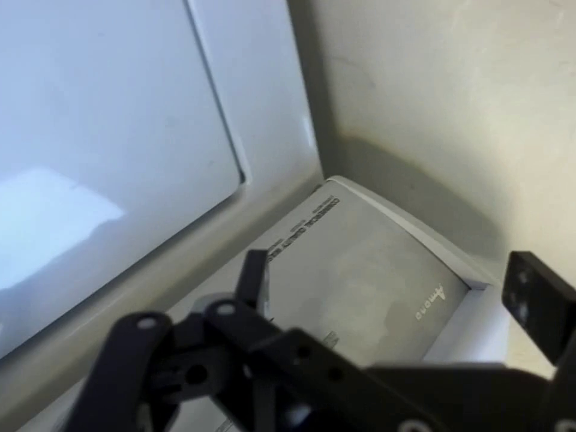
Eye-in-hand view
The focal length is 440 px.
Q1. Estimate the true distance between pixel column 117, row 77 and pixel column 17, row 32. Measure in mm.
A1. 53 mm

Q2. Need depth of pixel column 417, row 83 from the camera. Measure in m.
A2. 0.380 m

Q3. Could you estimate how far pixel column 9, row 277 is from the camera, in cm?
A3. 24.2 cm

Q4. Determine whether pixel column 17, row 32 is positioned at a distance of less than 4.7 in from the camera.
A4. No

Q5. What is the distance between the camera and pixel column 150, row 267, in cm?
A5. 30.8 cm

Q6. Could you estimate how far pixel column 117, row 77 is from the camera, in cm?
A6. 25.7 cm

